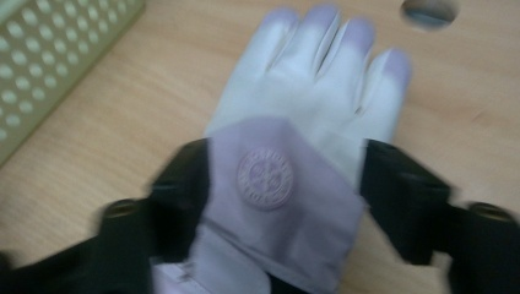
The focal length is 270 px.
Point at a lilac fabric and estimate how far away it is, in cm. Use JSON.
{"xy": [283, 208], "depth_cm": 12.6}
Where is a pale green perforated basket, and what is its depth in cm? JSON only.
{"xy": [58, 33], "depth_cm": 23.0}
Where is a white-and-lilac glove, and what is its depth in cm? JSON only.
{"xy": [305, 104], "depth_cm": 14.2}
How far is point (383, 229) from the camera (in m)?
0.081
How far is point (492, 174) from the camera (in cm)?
18.8
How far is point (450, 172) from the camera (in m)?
0.191
